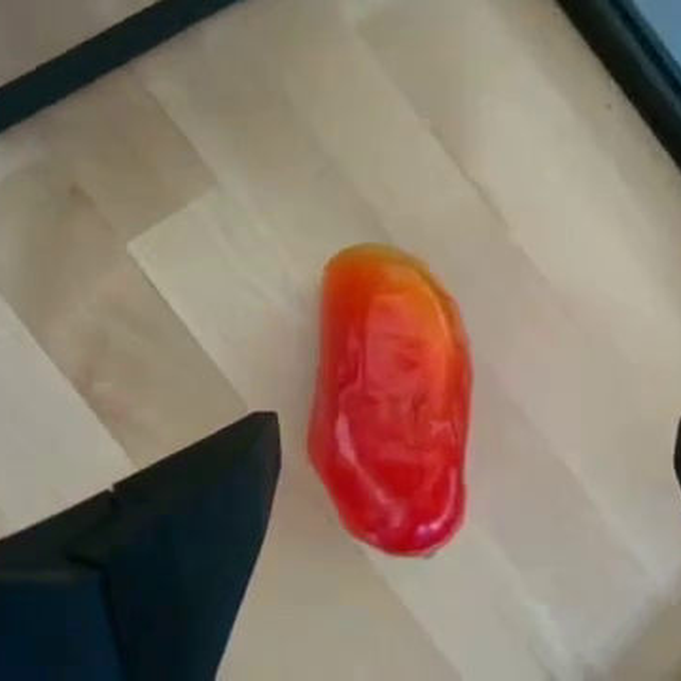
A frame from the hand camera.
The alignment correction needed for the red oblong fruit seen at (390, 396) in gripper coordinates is 2.3 cm left and 3.9 cm down.
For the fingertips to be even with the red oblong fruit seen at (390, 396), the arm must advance 9.9 cm.
